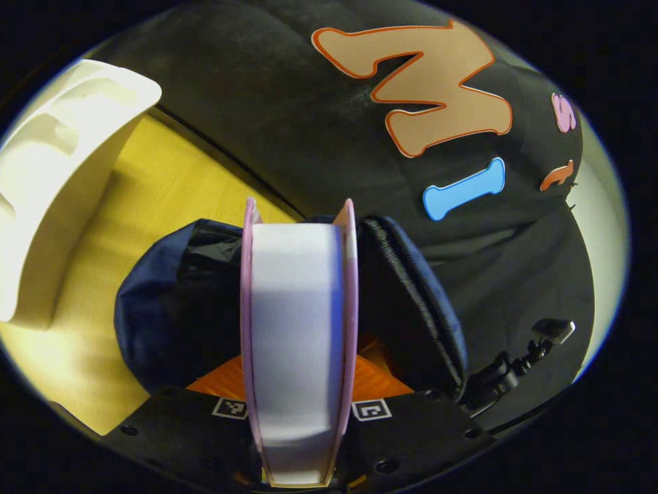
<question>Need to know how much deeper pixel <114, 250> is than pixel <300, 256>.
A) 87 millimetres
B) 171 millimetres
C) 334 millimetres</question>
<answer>A)</answer>
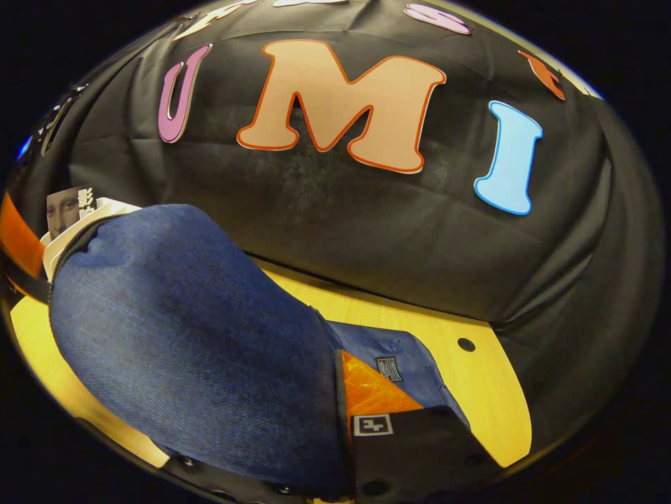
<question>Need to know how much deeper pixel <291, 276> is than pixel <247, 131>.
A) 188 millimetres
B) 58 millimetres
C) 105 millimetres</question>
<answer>A)</answer>
